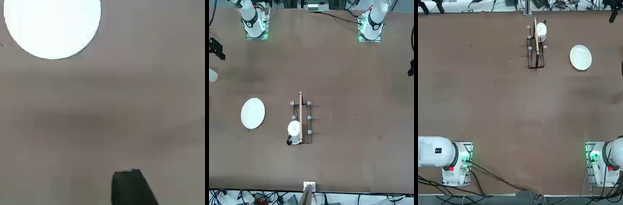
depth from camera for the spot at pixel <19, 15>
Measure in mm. The depth is 528 millimeters.
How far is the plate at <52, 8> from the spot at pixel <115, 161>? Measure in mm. Estimated: 357 millimeters.
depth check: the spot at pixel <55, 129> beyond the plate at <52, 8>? yes
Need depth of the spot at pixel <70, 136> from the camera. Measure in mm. 623 millimeters.
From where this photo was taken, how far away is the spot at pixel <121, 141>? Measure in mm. About 638 millimeters.
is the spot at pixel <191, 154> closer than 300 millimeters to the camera no
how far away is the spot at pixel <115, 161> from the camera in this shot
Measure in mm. The depth is 652 millimeters.
